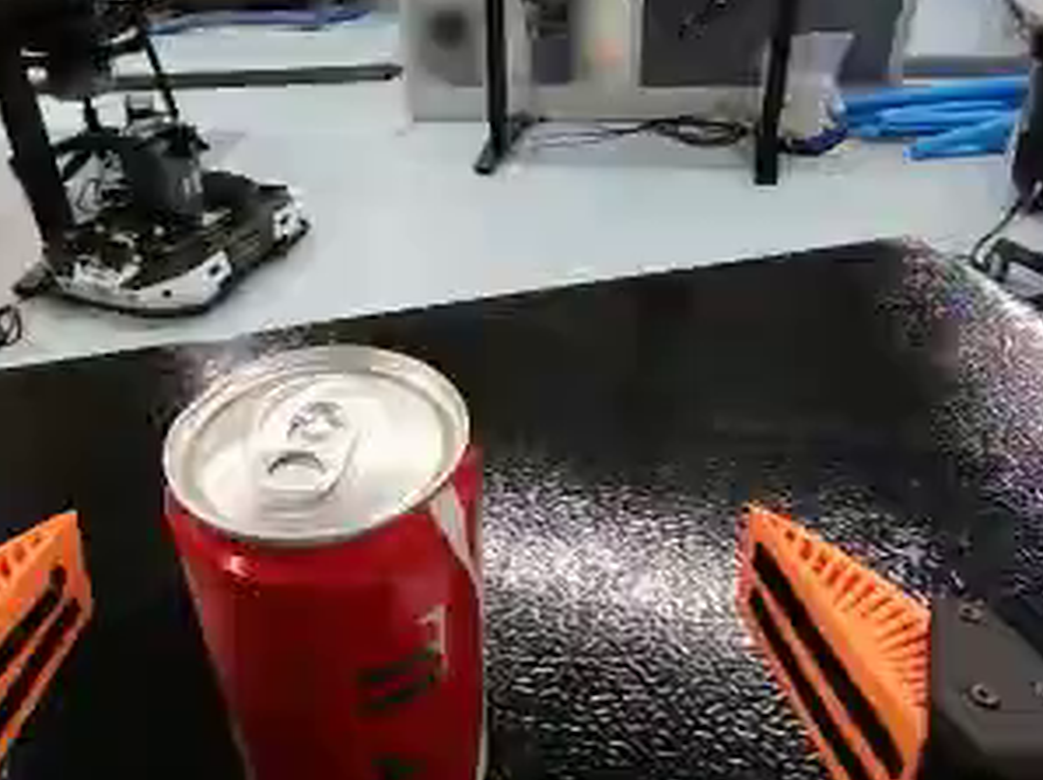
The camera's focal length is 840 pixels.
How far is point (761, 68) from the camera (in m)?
2.817
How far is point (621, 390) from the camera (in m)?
0.334
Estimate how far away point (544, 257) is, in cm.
224.1
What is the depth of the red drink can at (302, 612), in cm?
15.7
